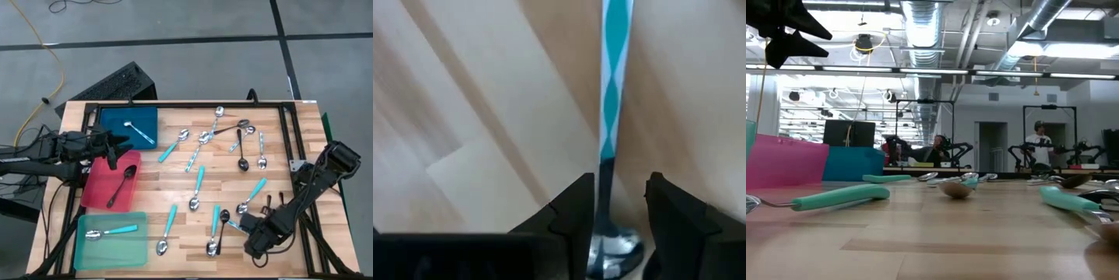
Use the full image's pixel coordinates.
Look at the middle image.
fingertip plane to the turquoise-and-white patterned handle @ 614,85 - 0.4 in
